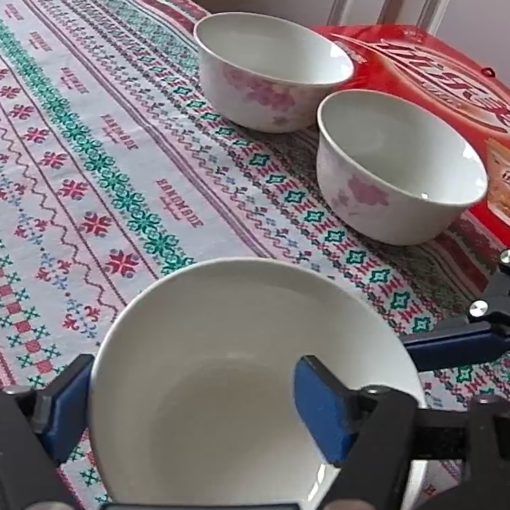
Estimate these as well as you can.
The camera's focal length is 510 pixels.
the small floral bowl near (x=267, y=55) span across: 8.4 cm.
